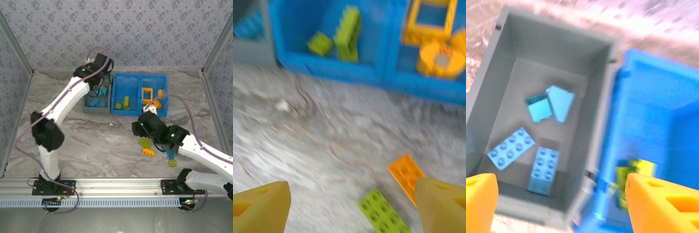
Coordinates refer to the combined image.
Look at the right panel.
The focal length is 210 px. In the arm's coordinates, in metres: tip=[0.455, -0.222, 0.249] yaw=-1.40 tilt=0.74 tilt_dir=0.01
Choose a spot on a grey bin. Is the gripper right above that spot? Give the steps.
Grey bin: pixel (472, 118)
Spot straight below the gripper: (540, 172)
Offset right in the picture ~ -0.079 m
Offset up in the picture ~ 0.058 m
Picture right, in the arm's axes = (cos(yaw), sin(yaw)) = (cos(-1.40), sin(-1.40)) = (0.170, -0.985)
Picture up, in the arm's axes = (-sin(yaw), cos(yaw)) = (0.985, 0.170)
Move = offset right * picture right + offset up * picture up = -0.079 * (0.170, -0.985) + 0.058 * (0.985, 0.170) = (0.044, 0.088) m
Target = tip + move = (0.455, -0.222) + (0.044, 0.088) = (0.499, -0.134) m
Distance to move = sqrt(0.044**2 + 0.088**2) = 0.098 m
Lined up (within 0.02 m)? 0.098 >= 0.02, so no
